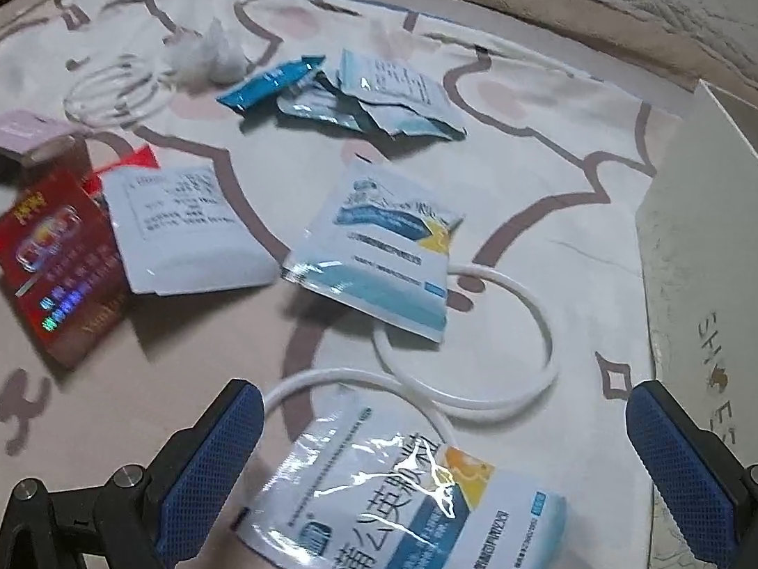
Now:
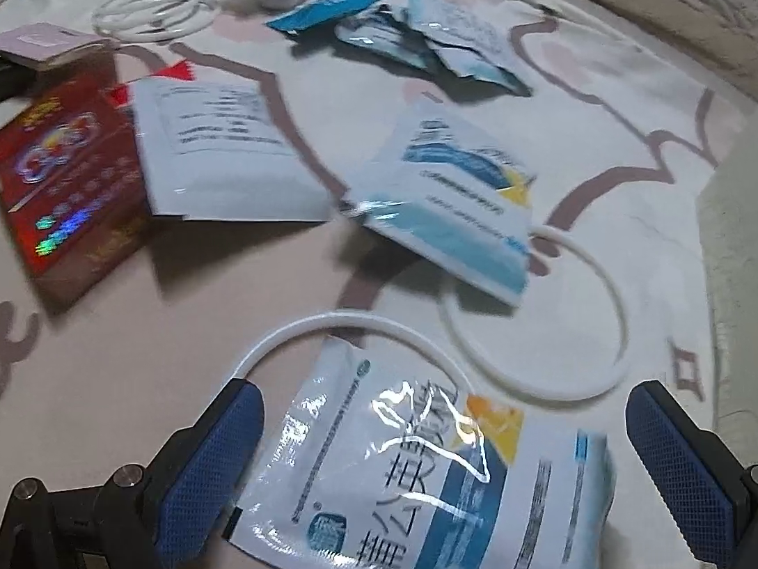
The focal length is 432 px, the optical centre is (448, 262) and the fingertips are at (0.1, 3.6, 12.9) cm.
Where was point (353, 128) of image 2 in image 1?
[293, 197]
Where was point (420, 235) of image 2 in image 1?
[348, 290]
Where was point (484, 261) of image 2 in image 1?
[404, 306]
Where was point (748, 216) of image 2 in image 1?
[677, 228]
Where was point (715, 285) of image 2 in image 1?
[651, 296]
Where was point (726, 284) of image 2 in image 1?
[660, 294]
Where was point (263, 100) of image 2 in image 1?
[216, 179]
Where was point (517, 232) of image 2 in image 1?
[435, 277]
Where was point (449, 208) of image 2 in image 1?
[372, 264]
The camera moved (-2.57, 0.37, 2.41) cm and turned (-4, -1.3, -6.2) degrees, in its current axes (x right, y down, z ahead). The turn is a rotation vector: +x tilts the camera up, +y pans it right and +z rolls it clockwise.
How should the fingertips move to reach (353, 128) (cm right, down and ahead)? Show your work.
Match in image 1: (293, 197)
Lens distortion: too large to triangulate
Depth by eye: about 18.8 cm
Right of the camera: about -4.4 cm
Down from the camera: about -6.2 cm
From the fingertips = (right, down, depth) - fingertips = (-4.4, -6.2, 18.8) - (0.1, 3.6, 12.9) = (-4.5, -9.8, 5.9) cm
Between the fingers? no
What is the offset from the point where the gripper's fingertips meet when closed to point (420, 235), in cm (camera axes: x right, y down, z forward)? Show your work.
Match in image 1: (348, 290)
Lens distortion: small
With the camera's turn undone = (348, 290) rotated by (4, 1.3, 6.2) degrees = (358, 249)
Disparity in x = 358 - 420 = -62 px
Pixels from centre = 358 - 448 = -90 px
Depth = (focal length * move right - pixels from centre * move ahead) / disparity = (432 * (-2.57) - (-90) * 2.41) / (-62) = (-1110.24 - (-216.9)) / (-62) = -893.34 / (-62) = 14.4 cm
Right of the camera = (x - centre x) * depth / focal length = (420 - 448) * 14.4 / 432 = -0.9 cm
Down from the camera = (y - centre y) * depth / focal length = (235 - 262) * 14.4 / 432 = -0.9 cm
From the fingertips = (right, down, depth) - fingertips = (-0.9, -0.9, 14.4) - (0.1, 3.6, 12.9) = (-1.0, -4.5, 1.5) cm
Between the fingers? no
